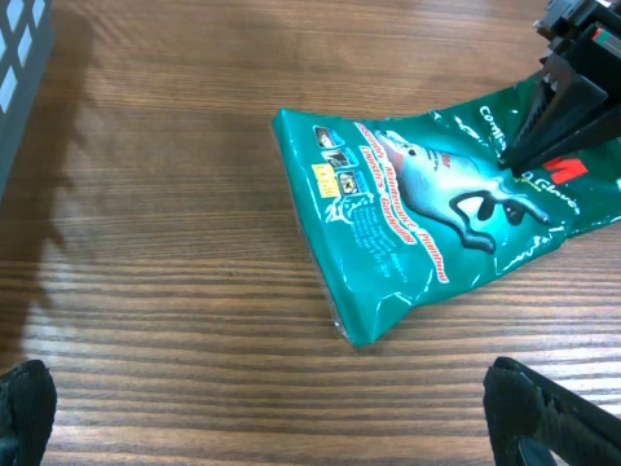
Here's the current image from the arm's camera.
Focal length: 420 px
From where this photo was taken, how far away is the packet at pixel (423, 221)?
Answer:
Roughly 261 millimetres.
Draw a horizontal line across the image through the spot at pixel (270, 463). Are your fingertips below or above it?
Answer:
Above.
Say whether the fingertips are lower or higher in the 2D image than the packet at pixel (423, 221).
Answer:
Lower.
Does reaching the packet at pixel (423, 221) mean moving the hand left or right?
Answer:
Right.
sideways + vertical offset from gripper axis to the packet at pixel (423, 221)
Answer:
94 millimetres to the right and 36 millimetres down.
